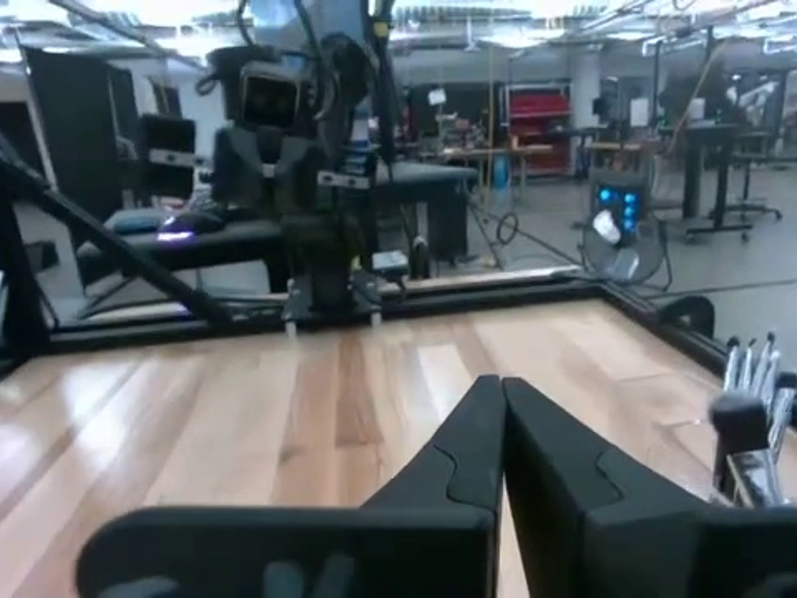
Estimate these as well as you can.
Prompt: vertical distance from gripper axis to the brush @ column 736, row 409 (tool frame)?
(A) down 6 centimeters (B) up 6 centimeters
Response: A

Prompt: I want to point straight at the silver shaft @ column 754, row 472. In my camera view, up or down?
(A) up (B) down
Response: B

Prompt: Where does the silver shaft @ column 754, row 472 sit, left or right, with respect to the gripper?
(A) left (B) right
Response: B

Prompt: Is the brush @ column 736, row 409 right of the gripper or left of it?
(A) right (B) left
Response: A

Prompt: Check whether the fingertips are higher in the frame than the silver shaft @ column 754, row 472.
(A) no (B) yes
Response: B

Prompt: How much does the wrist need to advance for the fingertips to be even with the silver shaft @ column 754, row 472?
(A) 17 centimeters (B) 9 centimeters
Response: B

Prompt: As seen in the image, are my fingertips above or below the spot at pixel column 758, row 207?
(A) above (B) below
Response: B

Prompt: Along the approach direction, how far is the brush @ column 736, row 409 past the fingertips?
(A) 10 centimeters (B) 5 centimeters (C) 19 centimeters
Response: A

